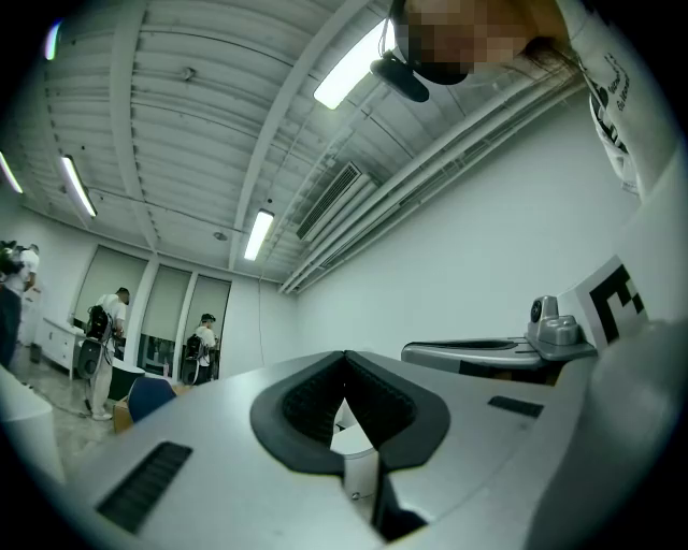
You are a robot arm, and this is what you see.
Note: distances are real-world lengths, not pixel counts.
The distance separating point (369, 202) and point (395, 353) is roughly 1.7 m.
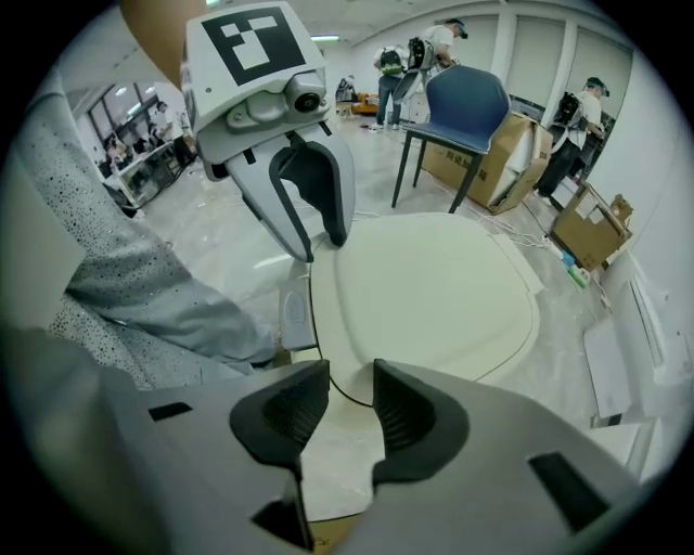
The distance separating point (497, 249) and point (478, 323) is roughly 0.1 m.
